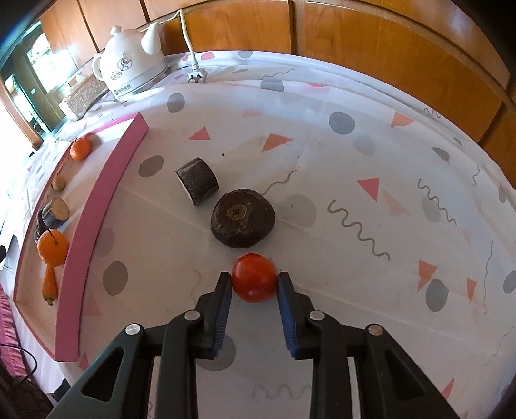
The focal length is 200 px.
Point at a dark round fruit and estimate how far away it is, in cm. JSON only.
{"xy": [242, 217], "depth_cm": 13.2}
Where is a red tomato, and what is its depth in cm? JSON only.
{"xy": [253, 275], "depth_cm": 11.4}
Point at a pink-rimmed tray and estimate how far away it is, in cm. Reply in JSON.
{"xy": [92, 179], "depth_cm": 19.4}
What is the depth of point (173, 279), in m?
0.135
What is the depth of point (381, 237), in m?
0.138
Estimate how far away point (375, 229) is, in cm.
14.1
